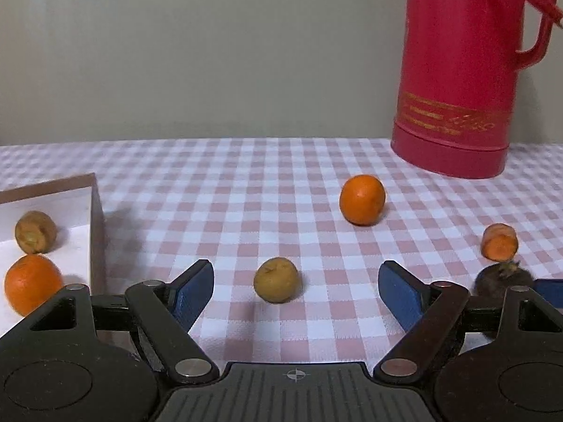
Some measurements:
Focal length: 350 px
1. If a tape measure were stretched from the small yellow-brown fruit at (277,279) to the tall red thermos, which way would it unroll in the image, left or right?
right
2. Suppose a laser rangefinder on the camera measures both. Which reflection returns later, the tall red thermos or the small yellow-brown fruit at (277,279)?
the tall red thermos
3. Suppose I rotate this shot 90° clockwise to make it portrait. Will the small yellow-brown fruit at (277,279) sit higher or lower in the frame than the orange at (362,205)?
higher
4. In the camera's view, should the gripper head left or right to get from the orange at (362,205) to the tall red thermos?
right
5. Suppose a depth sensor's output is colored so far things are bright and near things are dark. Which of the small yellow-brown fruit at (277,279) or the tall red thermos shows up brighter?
the tall red thermos
